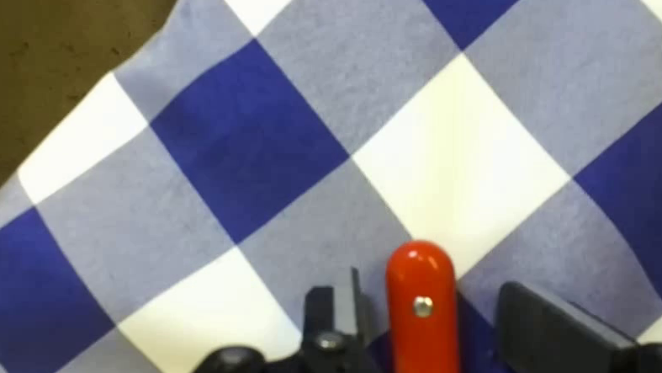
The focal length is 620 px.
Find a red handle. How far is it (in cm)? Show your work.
Pixel: (421, 275)
Edges: (392, 343), (457, 339)
Size in the image = √((457 - 392)² + (343 - 339)²) = 65 px
True size ≈ 1.6 cm
Distance from the camera = focal length · true size / size in the image = 620 · 1.6 / 65 = 15.3 cm
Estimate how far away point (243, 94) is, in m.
0.17
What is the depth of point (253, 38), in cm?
16.8
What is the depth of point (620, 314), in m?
0.16
